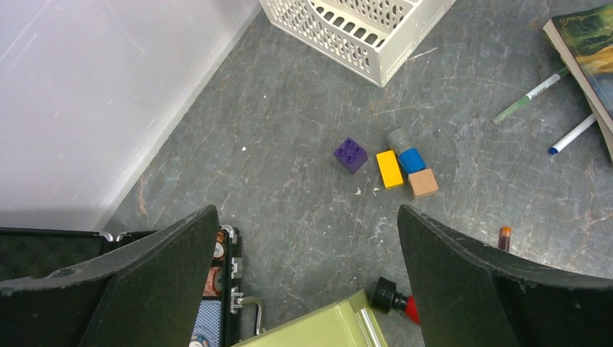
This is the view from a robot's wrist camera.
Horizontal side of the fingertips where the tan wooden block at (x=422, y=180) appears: right
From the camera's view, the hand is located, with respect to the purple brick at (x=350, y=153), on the left.
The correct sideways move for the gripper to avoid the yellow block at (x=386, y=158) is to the left.
